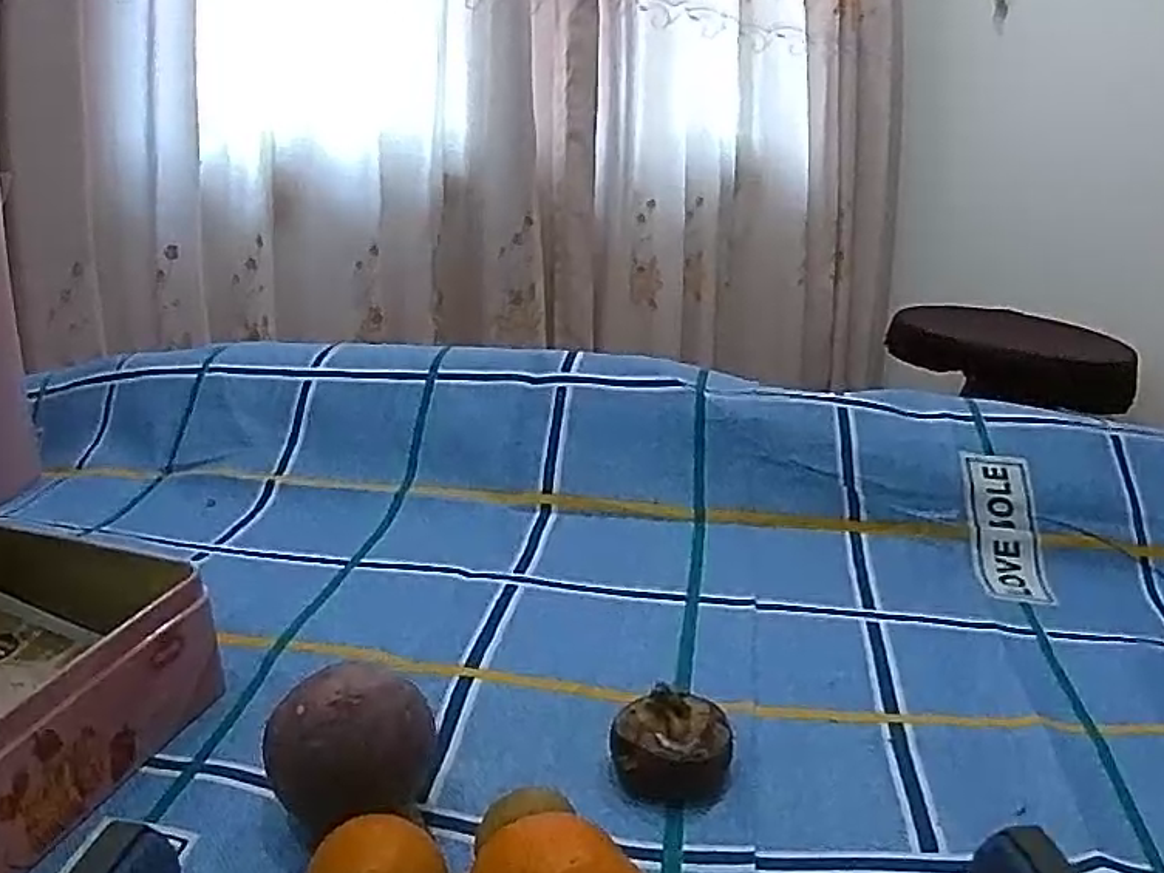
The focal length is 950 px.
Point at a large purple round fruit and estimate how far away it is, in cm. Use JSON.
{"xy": [350, 737], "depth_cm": 24.6}
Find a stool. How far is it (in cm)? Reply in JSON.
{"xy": [1011, 354], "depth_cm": 189.8}
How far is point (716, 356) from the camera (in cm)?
220.8
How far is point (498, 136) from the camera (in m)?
1.447
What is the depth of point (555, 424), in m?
0.508
